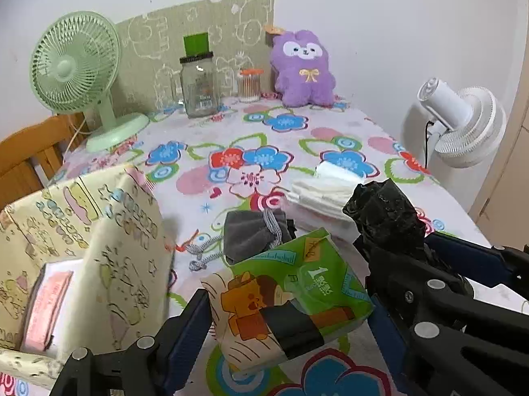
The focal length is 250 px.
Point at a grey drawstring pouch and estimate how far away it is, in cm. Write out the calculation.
Location: (254, 236)
Edge pixels: (222, 241), (285, 215)
Size in the image = √((285 - 222)² + (241 - 215)²) = 68 px
Actual size ≈ 5.4 cm
Distance from the camera = focal length · actual size / size in the image = 250 · 5.4 / 68 = 19.9 cm
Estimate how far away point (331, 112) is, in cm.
47.4
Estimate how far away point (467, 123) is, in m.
0.528
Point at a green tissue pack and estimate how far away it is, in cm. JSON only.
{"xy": [290, 301], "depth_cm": 11.0}
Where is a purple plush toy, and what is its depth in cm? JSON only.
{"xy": [305, 65], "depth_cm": 45.7}
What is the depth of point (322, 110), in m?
0.482
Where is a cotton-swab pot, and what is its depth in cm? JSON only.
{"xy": [251, 84], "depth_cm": 50.1}
